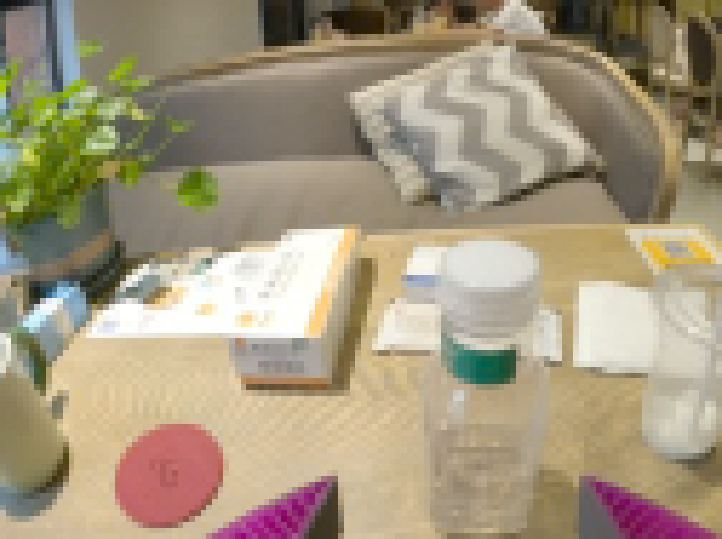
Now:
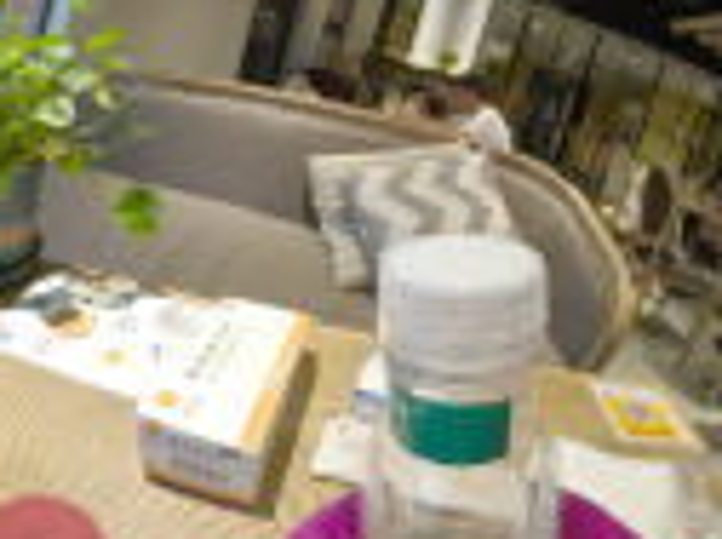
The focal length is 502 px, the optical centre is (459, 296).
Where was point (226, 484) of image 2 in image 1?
[304, 371]
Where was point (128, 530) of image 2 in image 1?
[234, 428]
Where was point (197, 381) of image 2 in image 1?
[269, 299]
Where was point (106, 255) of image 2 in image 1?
[185, 234]
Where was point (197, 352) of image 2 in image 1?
[266, 279]
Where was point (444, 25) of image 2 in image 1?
out of view
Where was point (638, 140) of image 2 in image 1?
out of view
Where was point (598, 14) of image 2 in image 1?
out of view
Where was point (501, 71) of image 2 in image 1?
out of view
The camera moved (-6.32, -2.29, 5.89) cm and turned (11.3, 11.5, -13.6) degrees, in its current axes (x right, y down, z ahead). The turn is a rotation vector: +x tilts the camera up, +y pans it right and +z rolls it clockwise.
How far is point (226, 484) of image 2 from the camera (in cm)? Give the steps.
Same point in image 1: (304, 371)
Lens distortion: too large to triangulate
Depth ~ 24.4 cm
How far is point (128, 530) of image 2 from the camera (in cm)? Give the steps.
Same point in image 1: (234, 428)
Lens distortion: too large to triangulate
Depth ~ 20.4 cm
